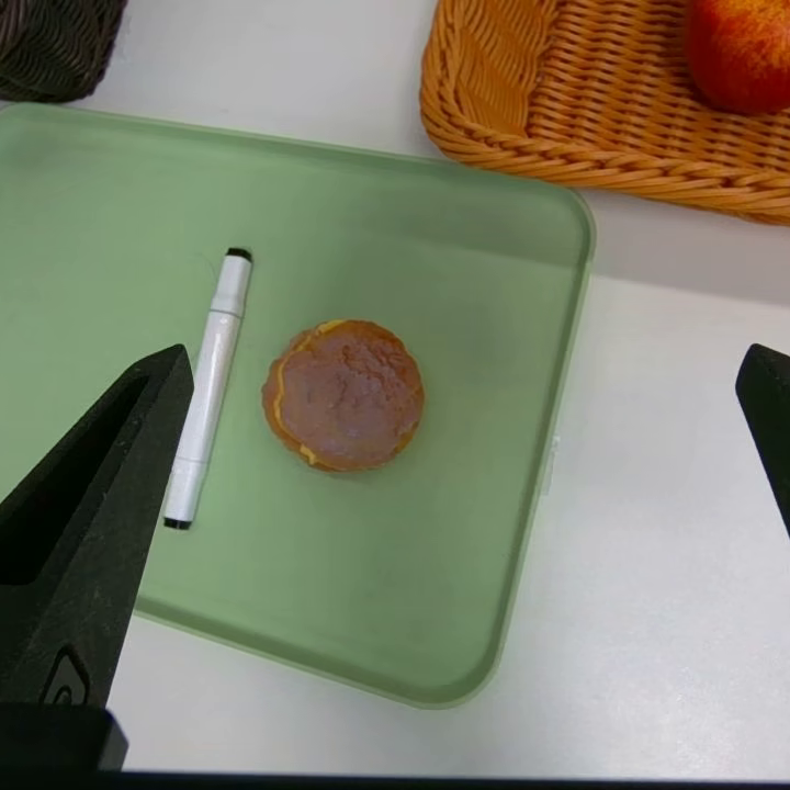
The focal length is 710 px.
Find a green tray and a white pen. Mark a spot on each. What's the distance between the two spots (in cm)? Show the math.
Green tray: at (338, 572), depth ~ 36.2 cm
White pen: at (226, 305), depth ~ 38.5 cm
Gap in the image plane ~ 15.2 cm
Depth gap = 38.5 - 36.2 = 2.3 cm
Total distance = sqrt(gap in the image plane**2 + depth gap**2) = sqrt(15.2**2 + 2.3**2) = 15.4 cm
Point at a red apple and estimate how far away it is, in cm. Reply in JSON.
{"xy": [772, 47], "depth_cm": 29.3}
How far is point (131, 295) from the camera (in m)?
0.41
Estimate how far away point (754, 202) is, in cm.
27.3
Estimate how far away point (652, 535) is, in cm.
33.9
